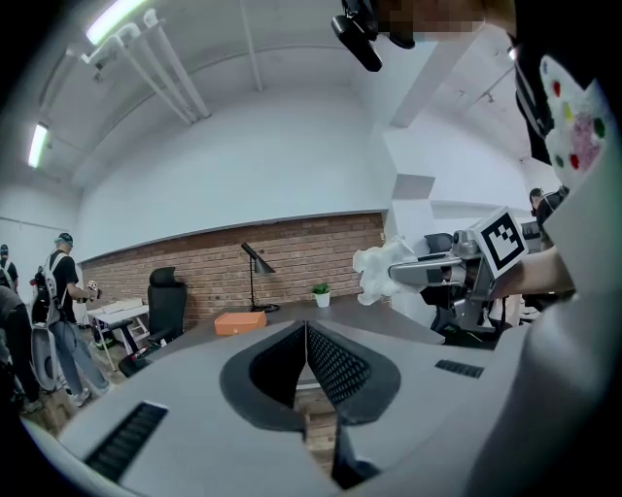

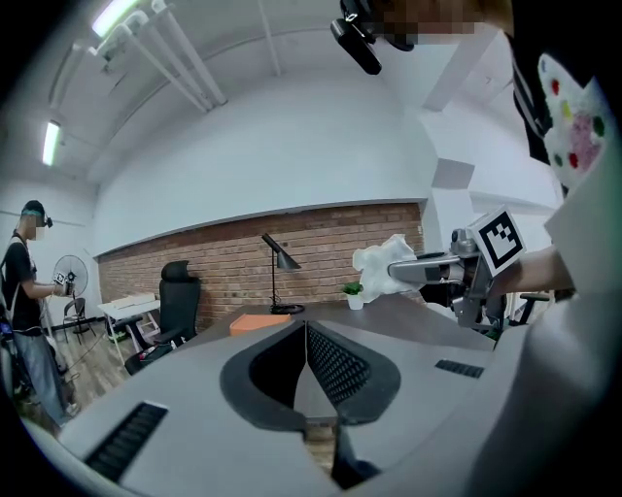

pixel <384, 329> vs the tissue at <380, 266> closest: the tissue at <380, 266>
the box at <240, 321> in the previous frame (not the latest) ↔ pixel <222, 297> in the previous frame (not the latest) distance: 0.641 m
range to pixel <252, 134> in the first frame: 1.125 m
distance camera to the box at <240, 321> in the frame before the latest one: 0.677 m
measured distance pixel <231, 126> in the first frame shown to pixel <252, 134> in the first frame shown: 0.295 m
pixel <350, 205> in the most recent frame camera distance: 1.008 m
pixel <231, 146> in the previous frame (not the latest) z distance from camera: 1.106 m
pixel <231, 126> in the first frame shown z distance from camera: 1.122 m
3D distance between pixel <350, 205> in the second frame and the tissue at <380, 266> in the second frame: 0.870 m
